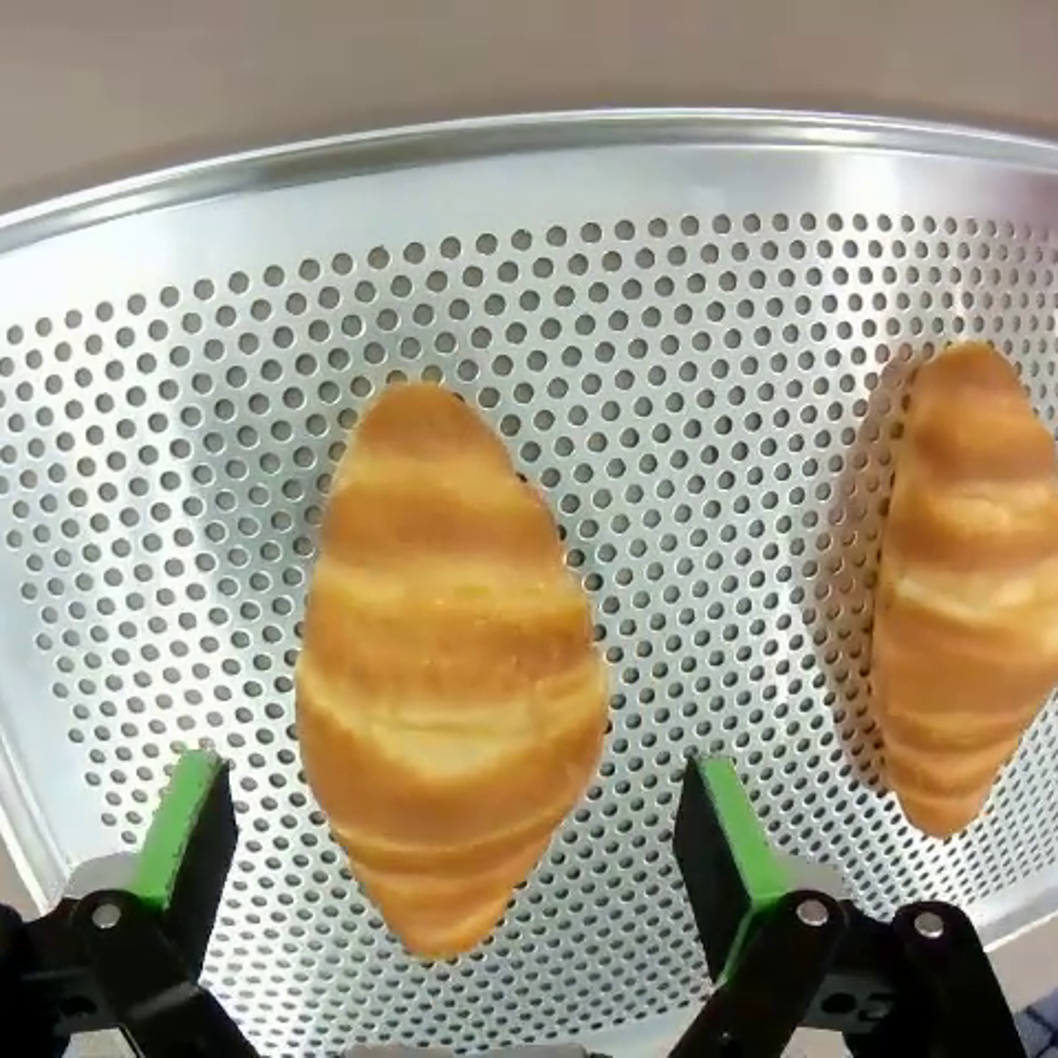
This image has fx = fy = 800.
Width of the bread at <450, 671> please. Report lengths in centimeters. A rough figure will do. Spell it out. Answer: Six centimetres.
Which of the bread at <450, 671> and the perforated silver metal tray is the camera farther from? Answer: The perforated silver metal tray.
